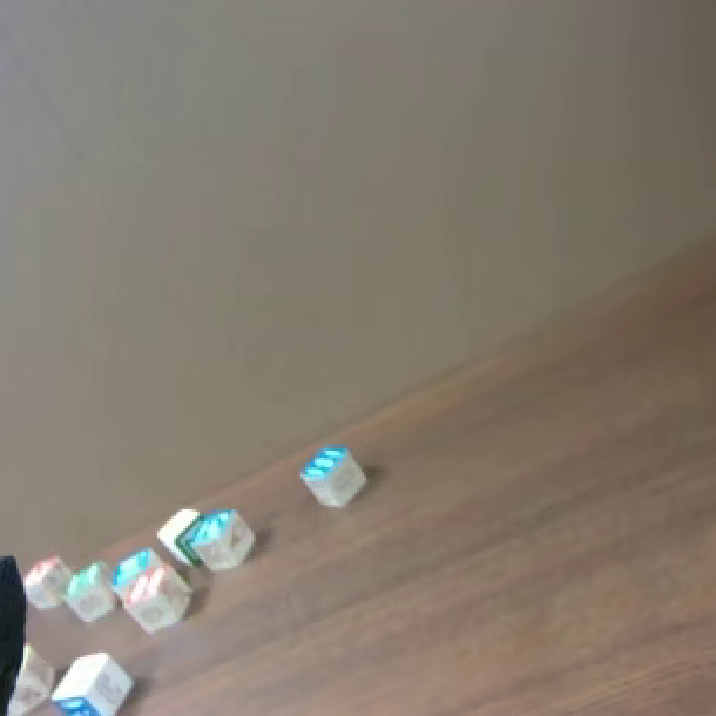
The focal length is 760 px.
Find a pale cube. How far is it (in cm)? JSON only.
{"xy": [95, 686], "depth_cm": 46.8}
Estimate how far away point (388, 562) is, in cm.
46.5
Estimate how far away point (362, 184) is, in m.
0.592
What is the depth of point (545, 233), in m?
0.607
